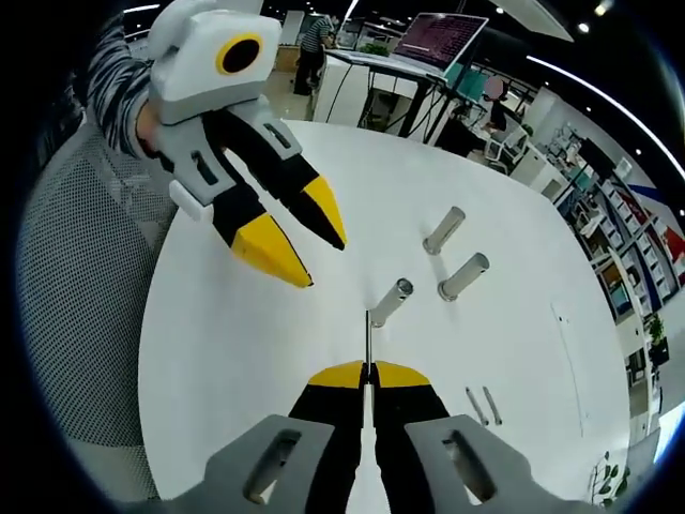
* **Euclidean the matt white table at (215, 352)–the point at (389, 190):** 29.8 cm
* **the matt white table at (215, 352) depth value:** 14.3 cm
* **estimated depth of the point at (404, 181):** 34.9 cm
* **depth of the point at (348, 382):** 8.6 cm
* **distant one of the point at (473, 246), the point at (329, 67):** the point at (329, 67)
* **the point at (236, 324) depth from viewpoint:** 16.2 cm
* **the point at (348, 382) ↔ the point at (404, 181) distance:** 33.0 cm
